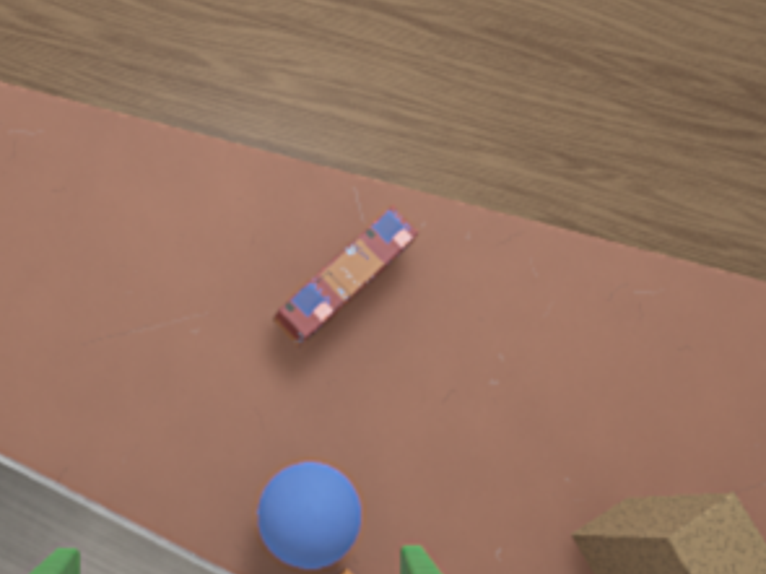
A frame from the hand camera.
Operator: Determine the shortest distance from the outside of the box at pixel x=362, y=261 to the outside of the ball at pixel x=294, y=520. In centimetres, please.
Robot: 7.0
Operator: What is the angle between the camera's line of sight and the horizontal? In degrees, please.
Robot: 71
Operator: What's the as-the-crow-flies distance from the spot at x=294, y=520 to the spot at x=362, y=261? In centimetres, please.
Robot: 15.5
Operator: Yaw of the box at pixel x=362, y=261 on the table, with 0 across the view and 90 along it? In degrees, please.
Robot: 45
